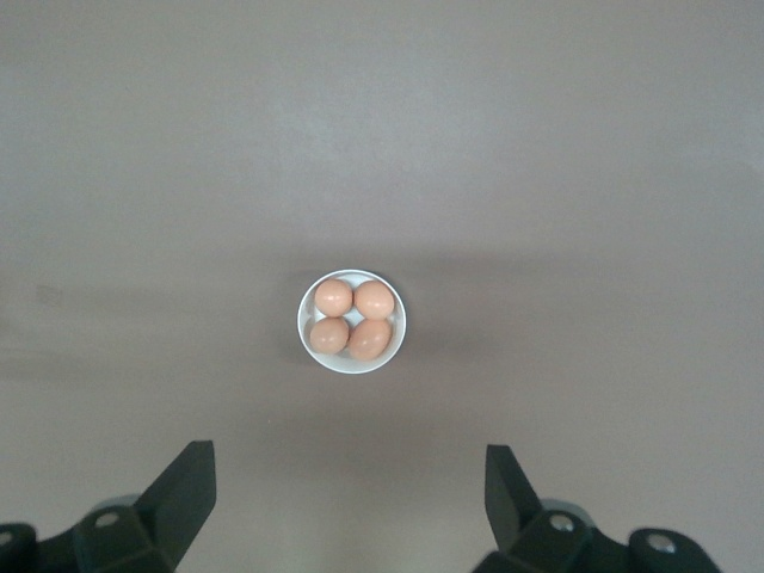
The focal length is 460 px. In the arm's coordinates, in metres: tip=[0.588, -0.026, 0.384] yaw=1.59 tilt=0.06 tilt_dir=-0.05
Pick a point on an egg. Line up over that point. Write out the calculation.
Egg: pixel (375, 303)
Where the gripper would land: (373, 288)
Offset right in the image ≈ 0.003 m
Offset up in the image ≈ -0.016 m
Image right, in the arm's axes = (cos(yaw), sin(yaw)) = (cos(1.59), sin(1.59)) = (-0.019, 1.000)
Image up, in the arm's axes = (-sin(yaw), cos(yaw)) = (-1.000, -0.019)
Move = offset right × image right + offset up × image up = 0.003 × (-0.019, 1.000) + (-0.016) × (-1.000, -0.019) = (0.016, 0.003) m
New position = tip + move = (0.588, -0.026) + (0.016, 0.003) = (0.604, -0.023) m
Length of the move = √(0.016² + 0.003²) = 0.016 m
Lined up before the move (within 0.02 m)? 0.016 < 0.02, so yes
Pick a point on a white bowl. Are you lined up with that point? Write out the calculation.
White bowl: pixel (340, 363)
Where the gripper would land: (373, 288)
Offset right in the image ≈ -0.038 m
Offset up in the image ≈ -0.087 m
Image right, in the arm's axes = (cos(yaw), sin(yaw)) = (cos(1.59), sin(1.59)) = (-0.019, 1.000)
Image up, in the arm's axes = (-sin(yaw), cos(yaw)) = (-1.000, -0.019)
Move = offset right × image right + offset up × image up = -0.038 × (-0.019, 1.000) + (-0.087) × (-1.000, -0.019) = (0.088, -0.036) m
New position = tip + move = (0.588, -0.026) + (0.088, -0.036) = (0.676, -0.062) m
Length of the move = √(0.088² + (-0.036)²) = 0.095 m
Lined up (within 0.02 m)? 0.095 ≥ 0.02, so no
